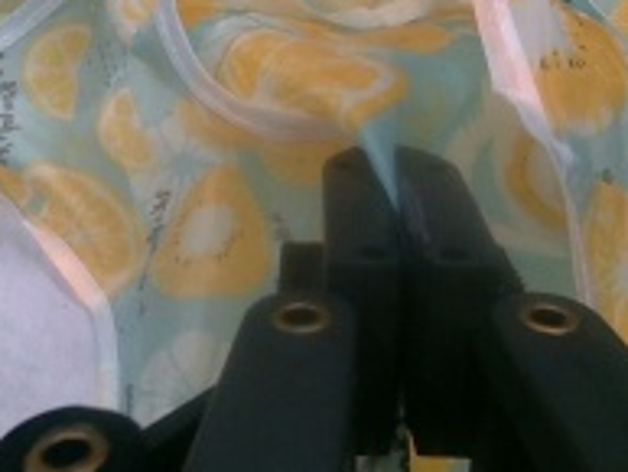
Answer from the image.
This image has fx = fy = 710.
### From where this photo was taken, how far away is the spot at 343,180? In mm, please. Answer in JSON.
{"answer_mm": 105}

### what depth is the spot at 115,255 at
In mm, please. Answer in JSON.
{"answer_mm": 225}

### What distance is the spot at 125,291 from the camera at? In mm, please. Answer in JSON.
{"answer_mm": 219}

